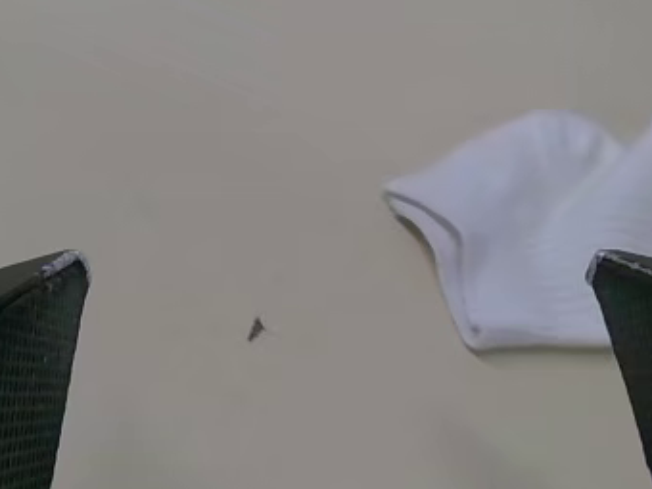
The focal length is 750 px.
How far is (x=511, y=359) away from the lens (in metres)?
0.203

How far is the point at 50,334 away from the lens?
0.291 feet

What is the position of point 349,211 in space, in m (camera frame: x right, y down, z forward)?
(0.007, -0.010, 0.229)

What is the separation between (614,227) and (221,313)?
0.130m

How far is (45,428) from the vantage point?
8.6cm

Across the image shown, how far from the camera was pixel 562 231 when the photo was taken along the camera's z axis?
0.239m

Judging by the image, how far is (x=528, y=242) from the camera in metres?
0.233

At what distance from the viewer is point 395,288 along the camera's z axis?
0.214 meters

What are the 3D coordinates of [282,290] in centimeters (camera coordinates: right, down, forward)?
(-1.2, 1.2, 20.6)

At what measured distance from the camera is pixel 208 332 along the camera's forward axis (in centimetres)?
18.9

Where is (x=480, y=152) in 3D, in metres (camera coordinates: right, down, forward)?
(0.051, -0.031, 0.254)

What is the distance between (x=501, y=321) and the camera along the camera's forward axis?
0.694ft

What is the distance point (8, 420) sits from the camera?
0.242 ft
